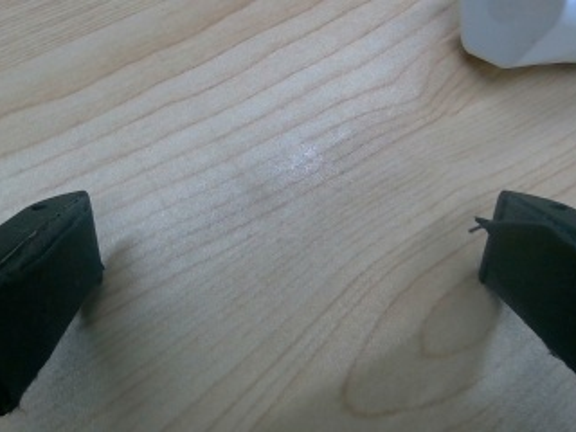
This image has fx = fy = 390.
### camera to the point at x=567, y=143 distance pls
11.5 cm.

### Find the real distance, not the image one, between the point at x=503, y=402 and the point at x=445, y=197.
5.0 cm.

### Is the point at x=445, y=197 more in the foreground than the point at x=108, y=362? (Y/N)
N.

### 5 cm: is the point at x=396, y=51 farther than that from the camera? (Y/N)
Y.

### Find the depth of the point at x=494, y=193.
10.8 cm.

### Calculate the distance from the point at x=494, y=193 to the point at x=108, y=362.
10.6 cm.

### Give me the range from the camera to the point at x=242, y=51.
12.2 cm.

